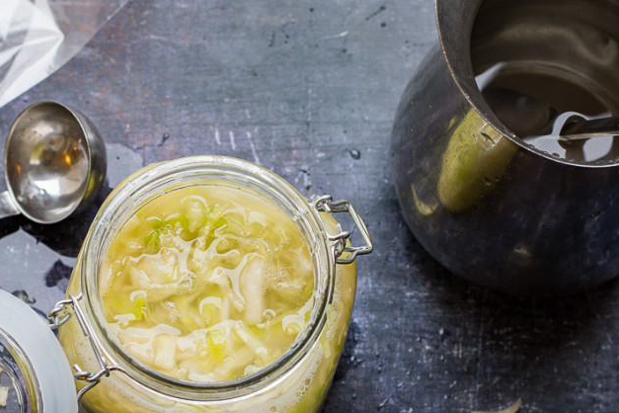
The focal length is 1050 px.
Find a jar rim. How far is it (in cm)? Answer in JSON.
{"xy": [186, 178], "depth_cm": 44.3}
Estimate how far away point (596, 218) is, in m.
0.43
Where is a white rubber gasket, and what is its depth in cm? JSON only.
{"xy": [48, 391], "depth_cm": 40.5}
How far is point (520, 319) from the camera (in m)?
0.53
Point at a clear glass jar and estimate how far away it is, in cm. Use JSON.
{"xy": [225, 407], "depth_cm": 42.6}
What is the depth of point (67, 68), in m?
0.56
